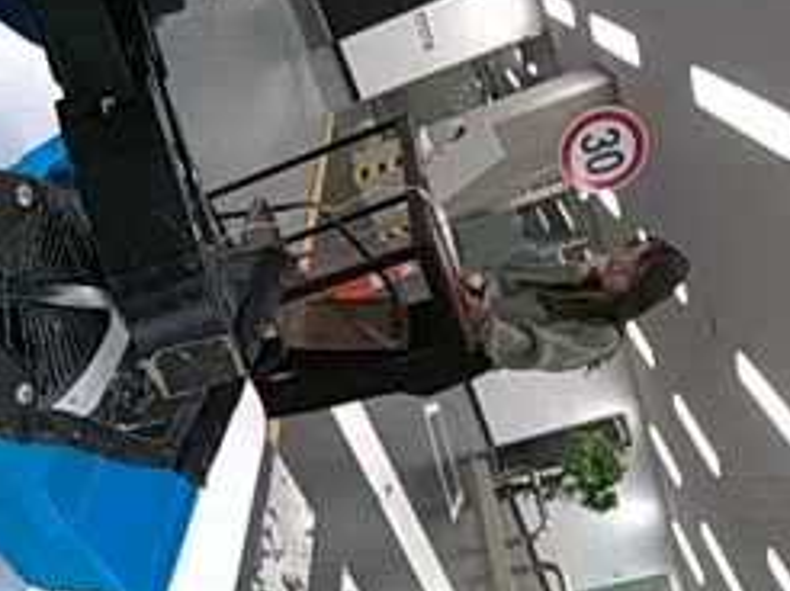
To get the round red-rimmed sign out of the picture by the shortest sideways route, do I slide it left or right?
right

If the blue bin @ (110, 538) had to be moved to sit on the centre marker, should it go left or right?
right

